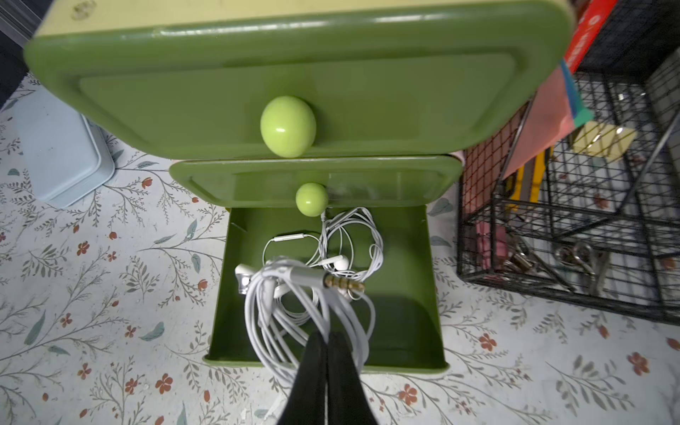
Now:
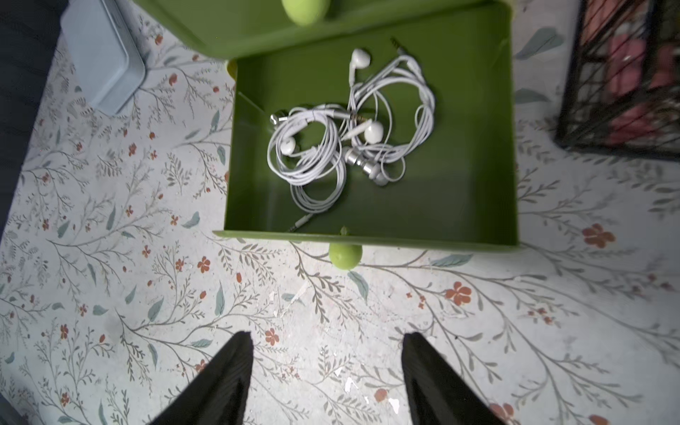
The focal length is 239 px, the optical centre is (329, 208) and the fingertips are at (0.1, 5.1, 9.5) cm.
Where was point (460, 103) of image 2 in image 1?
[400, 245]
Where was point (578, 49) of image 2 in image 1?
[461, 218]
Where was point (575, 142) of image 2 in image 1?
[467, 278]
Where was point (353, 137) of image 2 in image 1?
[325, 264]
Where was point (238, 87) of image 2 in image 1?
[231, 219]
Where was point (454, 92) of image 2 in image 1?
[394, 235]
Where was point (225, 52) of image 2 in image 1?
[229, 204]
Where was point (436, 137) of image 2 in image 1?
[385, 267]
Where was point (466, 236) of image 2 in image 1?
[412, 358]
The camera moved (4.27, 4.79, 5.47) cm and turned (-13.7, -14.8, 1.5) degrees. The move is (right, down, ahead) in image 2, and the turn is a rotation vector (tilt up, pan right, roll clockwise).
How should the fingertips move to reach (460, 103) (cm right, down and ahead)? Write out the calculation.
In image 1: (400, 245)
Lens distortion: small, but non-square pixels can throw off triangulation
Depth by eye ≈ 18.1 cm
Right of the camera ≈ 10.0 cm
Down from the camera ≈ -7.4 cm
Offset = (right, down, depth) - fingertips = (10.0, -7.4, 18.1) - (0.1, 5.1, 9.5) = (9.9, -12.5, 8.6) cm
Would closing now pinch that exact spot? no
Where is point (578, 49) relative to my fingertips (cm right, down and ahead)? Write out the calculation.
In image 1: (461, 218)
Lens distortion: small, but non-square pixels can throw off triangulation
Depth by eye ≈ 16.3 cm
Right of the camera ≈ 17.1 cm
Down from the camera ≈ -10.1 cm
Offset = (right, down, depth) - fingertips = (17.1, -10.1, 16.3) - (0.1, 5.1, 9.5) = (17.0, -15.2, 6.8) cm
Would closing now pinch that exact spot? no
